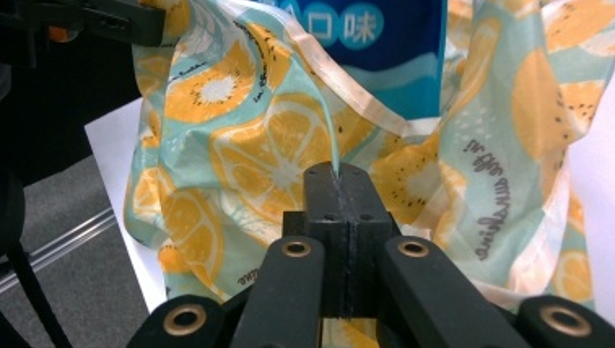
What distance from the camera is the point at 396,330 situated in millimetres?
70

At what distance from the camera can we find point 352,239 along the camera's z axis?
80mm

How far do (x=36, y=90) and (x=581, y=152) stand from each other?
49.63 inches

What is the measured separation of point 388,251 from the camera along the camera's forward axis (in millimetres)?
70

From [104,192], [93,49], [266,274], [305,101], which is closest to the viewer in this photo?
[266,274]

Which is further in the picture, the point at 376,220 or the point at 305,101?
the point at 305,101

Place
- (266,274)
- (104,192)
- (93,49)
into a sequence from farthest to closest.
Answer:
(104,192) > (93,49) > (266,274)

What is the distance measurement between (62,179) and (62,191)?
71mm

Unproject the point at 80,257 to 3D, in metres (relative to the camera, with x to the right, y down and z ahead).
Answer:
(-0.698, 0.258, 1.071)

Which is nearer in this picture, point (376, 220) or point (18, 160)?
point (376, 220)

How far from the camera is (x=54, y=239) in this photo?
1123mm

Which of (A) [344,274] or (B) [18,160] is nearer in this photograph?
(A) [344,274]

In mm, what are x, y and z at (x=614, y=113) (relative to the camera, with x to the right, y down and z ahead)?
(175, -35, 202)

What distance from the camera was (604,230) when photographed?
159mm

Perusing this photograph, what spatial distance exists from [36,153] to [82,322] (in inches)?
22.03

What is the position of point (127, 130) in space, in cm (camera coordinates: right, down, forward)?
(-14.7, -3.5, 28.5)

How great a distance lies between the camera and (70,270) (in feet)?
3.424

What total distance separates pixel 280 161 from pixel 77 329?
106.9 centimetres

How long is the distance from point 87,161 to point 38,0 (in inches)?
54.54

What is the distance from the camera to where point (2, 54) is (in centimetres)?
19.6

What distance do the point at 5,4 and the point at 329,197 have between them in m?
0.207

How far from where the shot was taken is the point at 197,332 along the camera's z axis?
5.4cm

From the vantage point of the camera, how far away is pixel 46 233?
1148mm
